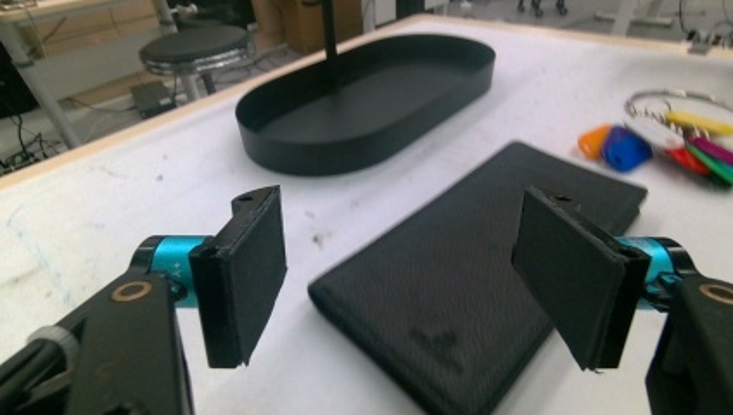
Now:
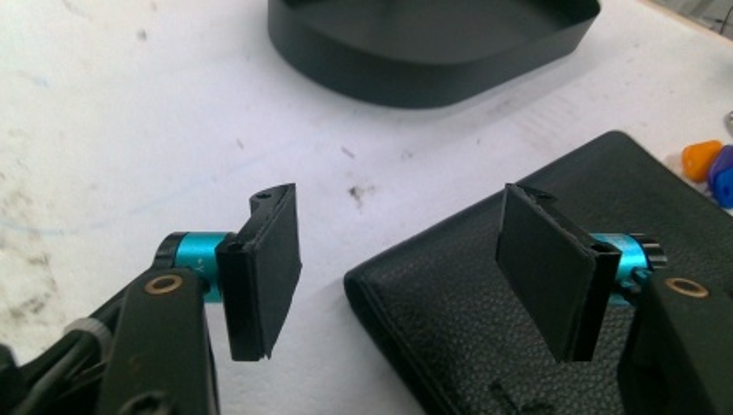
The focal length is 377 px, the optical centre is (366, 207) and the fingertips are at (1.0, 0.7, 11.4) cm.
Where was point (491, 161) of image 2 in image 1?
[421, 192]
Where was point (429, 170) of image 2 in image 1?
[372, 210]
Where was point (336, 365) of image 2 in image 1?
[312, 367]
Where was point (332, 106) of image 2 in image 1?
[296, 186]
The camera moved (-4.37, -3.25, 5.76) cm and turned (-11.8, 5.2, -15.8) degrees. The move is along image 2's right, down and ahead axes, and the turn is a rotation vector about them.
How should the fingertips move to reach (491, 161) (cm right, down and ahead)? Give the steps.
Same point in image 1: (421, 192)
Lens distortion: small
Corrected for the turn = (421, 192) rotated by (11.8, -5.2, 15.8) degrees = (401, 125)
Parallax in x = 401 - 491 = -90 px
Pixels from centre = 401 - 366 = 35 px
Depth = (focal length × move right - pixels from centre × move ahead) / parallax = (377 × (-4.37) - 35 × 5.76) / (-90) = (-1647.49 - 201.6) / (-90) = -1849.09 / (-90) = 20.5 cm
Right of the camera = (x - centre x) × depth / focal length = (491 - 366) × 20.5 / 377 = 6.8 cm
Down from the camera = (y - centre y) × depth / focal length = (161 - 207) × 20.5 / 377 = -2.5 cm
Offset = (right, down, depth) - fingertips = (6.8, -2.5, 20.5) - (1.0, 0.7, 11.4) = (5.8, -3.2, 9.1) cm
If I closed now, would that point be between the fingertips? no
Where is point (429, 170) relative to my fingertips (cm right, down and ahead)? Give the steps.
Same point in image 1: (372, 210)
Lens distortion: small
Corrected for the turn = (372, 210) rotated by (11.8, -5.2, 15.8) degrees = (348, 129)
Parallax in x = 348 - 429 = -81 px
Pixels from centre = 348 - 366 = -18 px
Depth = (focal length × move right - pixels from centre × move ahead) / parallax = (377 × (-4.37) - (-18) × 5.76) / (-81) = (-1647.49 - (-103.68)) / (-81) = -1543.81 / (-81) = 19.1 cm
Right of the camera = (x - centre x) × depth / focal length = (429 - 366) × 19.1 / 377 = 3.2 cm
Down from the camera = (y - centre y) × depth / focal length = (170 - 207) × 19.1 / 377 = -1.9 cm
Offset = (right, down, depth) - fingertips = (3.2, -1.9, 19.1) - (1.0, 0.7, 11.4) = (2.2, -2.6, 7.7) cm
If I closed now, would that point be between the fingertips? no
